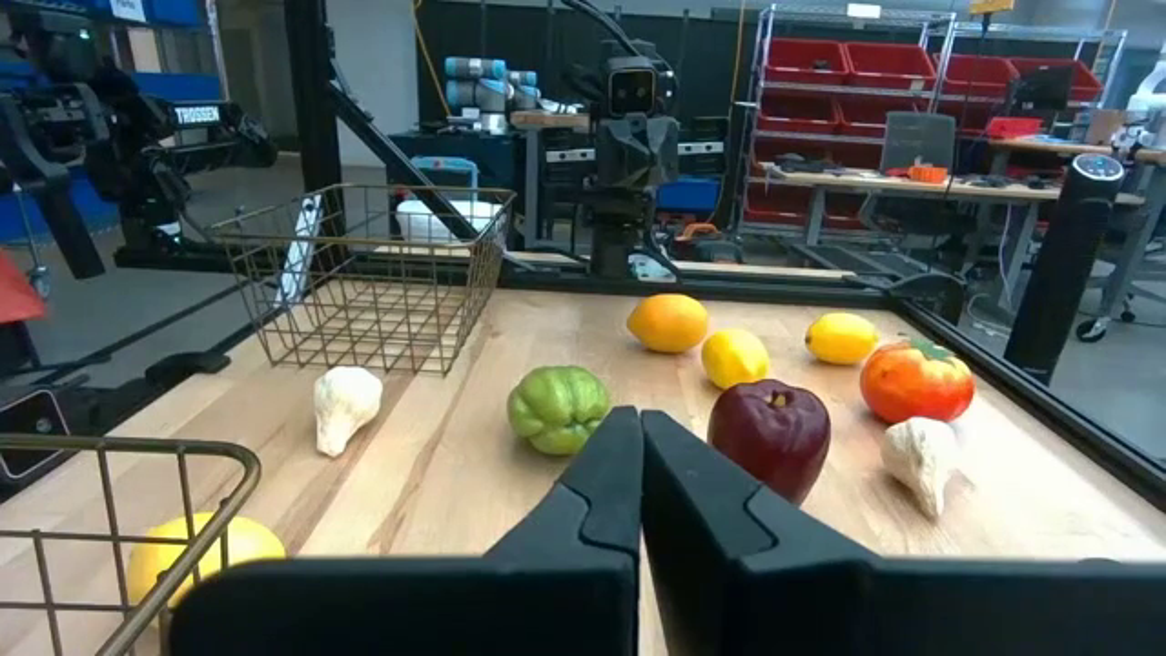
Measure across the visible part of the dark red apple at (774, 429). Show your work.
True size ~ 6.7 cm
Edges: (722, 395), (822, 461)
Apparent size = sqrt((822 - 722)**2 + (461 - 395)**2) = 120 px
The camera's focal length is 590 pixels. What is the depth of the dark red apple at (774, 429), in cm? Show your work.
Distance = focal length * true size / apparent size = 590 * 6.7 / 120 = 32.9 cm
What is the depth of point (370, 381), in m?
0.43
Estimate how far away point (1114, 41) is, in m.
3.76
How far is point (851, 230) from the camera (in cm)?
358.6
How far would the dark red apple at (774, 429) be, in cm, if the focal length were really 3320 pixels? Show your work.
Distance = focal length * true size / apparent size = 3320 * 6.7 / 120 = 185.4 cm
